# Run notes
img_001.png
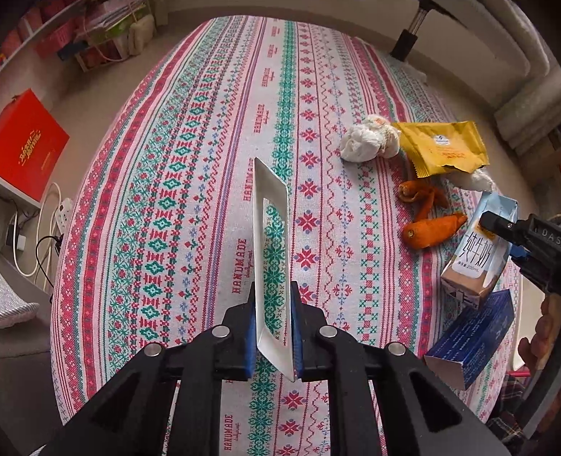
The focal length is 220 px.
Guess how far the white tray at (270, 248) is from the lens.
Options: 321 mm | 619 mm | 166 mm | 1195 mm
166 mm
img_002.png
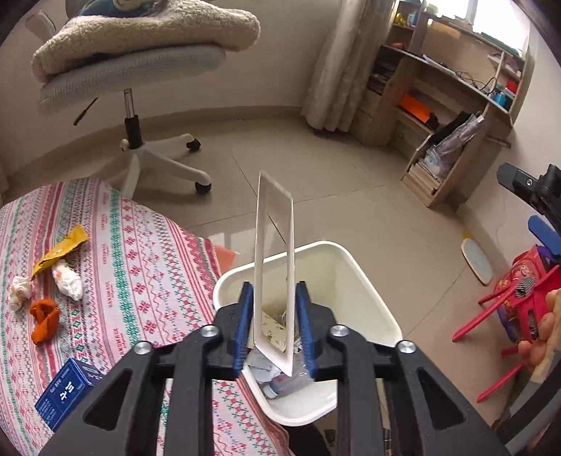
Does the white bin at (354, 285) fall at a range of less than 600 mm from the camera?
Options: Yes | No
Yes
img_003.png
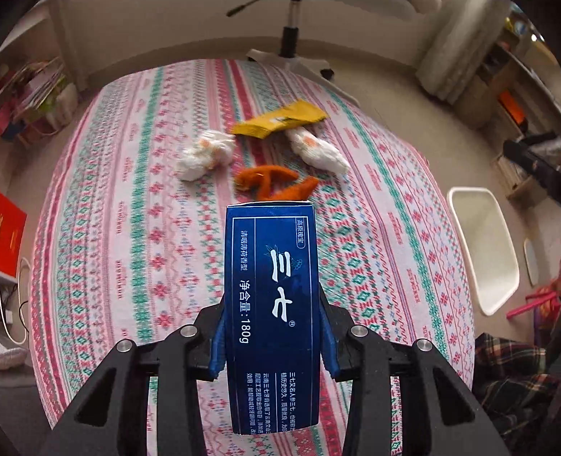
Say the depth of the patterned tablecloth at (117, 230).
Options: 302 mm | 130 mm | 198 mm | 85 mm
198 mm
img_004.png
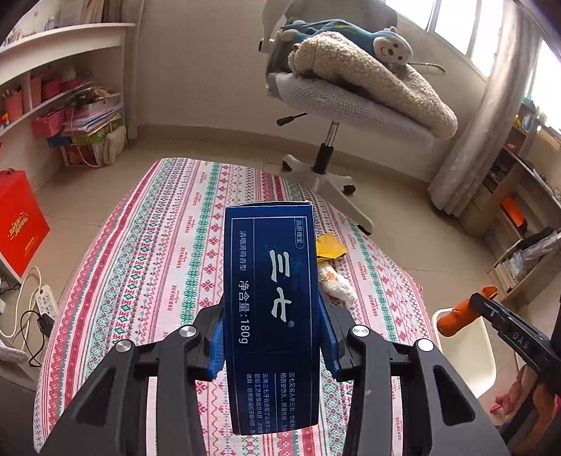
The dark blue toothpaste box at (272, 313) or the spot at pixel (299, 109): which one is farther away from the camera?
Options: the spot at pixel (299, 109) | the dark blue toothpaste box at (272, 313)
the spot at pixel (299, 109)
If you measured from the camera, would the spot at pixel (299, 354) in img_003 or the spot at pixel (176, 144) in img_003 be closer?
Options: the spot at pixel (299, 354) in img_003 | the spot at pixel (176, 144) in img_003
the spot at pixel (299, 354) in img_003
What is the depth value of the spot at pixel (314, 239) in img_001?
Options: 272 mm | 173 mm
173 mm
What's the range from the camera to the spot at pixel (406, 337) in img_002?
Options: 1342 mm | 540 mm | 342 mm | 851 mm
540 mm
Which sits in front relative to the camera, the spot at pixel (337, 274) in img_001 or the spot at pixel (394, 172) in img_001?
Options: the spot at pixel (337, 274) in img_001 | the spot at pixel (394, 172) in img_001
the spot at pixel (337, 274) in img_001
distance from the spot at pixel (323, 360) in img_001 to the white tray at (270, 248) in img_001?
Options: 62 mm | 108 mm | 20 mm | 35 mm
108 mm
